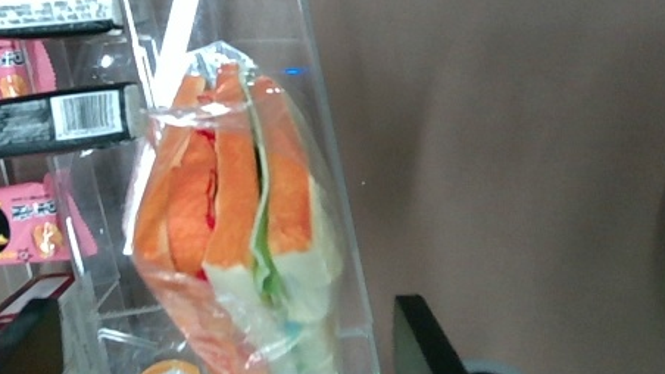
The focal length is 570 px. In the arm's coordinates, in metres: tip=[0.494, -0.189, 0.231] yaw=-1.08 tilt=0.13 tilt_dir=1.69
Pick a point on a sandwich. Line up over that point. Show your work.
Sandwich: pixel (231, 245)
Spot straight below the gripper: (233, 301)
Gap right in the picture ≈ 0.002 m
Gap up in the picture ≈ 0.019 m
Picture right, in the arm's axes = (cos(yaw), sin(yaw)) = (cos(-1.08), sin(-1.08)) = (0.471, -0.882)
Picture up, in the arm's axes = (-sin(yaw), cos(yaw)) = (0.882, 0.471)
Move = gap right * picture right + gap up * picture up = 0.002 * (0.471, -0.882) + 0.019 * (0.882, 0.471) = (0.018, 0.007) m
Goal = tip + move = (0.494, -0.189) + (0.018, 0.007) = (0.512, -0.182) m
Length of the move = sqrt(0.018^2 + 0.007^2) = 0.019 m
Lined up before moving (within 0.02 m)? 0.019 < 0.02, so yes
